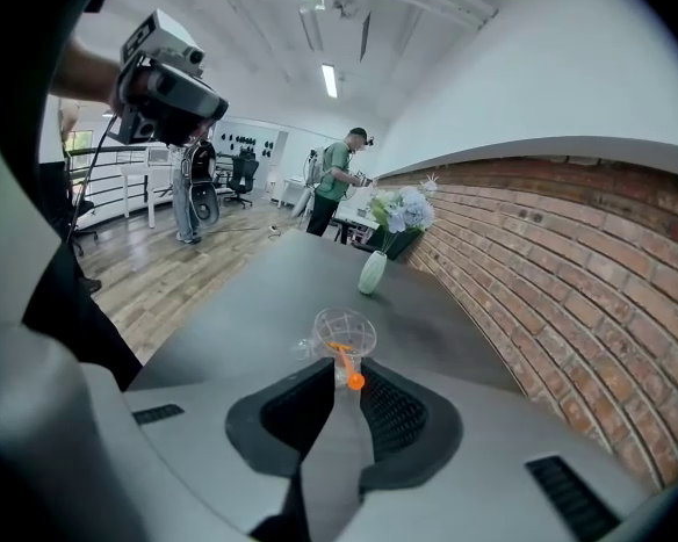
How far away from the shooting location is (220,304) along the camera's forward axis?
0.996ft

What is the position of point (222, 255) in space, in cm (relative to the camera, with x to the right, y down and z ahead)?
(-126.9, -16.4, 172.5)

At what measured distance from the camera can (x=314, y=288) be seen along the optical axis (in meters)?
0.458

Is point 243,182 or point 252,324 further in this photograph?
point 243,182

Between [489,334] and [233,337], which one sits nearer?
[233,337]

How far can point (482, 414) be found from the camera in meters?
0.212

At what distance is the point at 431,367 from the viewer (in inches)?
12.51

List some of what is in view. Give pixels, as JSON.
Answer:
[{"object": "thin orange star stick", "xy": [346, 361]}]

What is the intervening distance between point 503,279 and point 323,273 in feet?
2.094

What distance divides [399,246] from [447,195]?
19.22 inches

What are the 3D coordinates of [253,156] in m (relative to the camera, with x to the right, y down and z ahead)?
(-1.744, -2.305, 3.000)

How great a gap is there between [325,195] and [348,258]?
1.289m

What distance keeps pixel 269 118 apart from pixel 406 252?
16.829ft

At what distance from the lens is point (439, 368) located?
1.044 ft

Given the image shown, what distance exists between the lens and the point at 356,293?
503 mm

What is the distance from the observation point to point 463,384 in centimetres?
28.5

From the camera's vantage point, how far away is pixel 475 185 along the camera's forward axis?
0.714m

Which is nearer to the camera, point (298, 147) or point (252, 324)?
point (252, 324)
